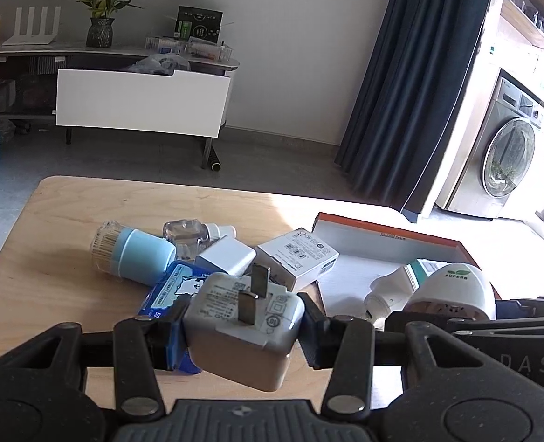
* **wooden table in frame:** yes
* **camera depth of the washing machine near (512, 147) (meters):** 1.592
